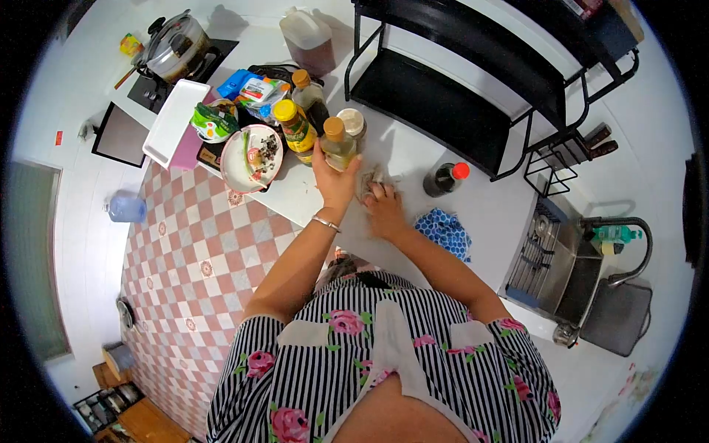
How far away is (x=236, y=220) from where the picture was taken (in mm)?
1434

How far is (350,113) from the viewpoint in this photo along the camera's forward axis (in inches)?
17.97

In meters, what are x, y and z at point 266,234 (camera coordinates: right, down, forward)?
(-0.600, 0.169, 1.455)

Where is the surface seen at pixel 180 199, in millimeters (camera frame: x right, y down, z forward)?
(-1447, -84, 1475)

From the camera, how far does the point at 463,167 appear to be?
0.409 m

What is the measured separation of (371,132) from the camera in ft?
1.995

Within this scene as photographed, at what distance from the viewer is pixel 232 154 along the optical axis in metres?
0.523

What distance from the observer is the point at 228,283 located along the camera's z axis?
56.03 inches

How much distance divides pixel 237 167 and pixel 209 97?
0.886ft

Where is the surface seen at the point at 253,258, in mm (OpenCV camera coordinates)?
(-699, 338, 1431)

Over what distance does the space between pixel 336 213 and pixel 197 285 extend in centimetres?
165.5

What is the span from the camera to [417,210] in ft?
1.995

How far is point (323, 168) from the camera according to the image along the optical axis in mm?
431

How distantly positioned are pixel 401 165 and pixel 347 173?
0.224 metres

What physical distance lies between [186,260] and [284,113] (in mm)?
1796

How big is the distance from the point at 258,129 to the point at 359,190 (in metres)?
0.307

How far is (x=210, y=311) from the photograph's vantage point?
4.656 feet

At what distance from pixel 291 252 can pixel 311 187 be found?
0.865 feet
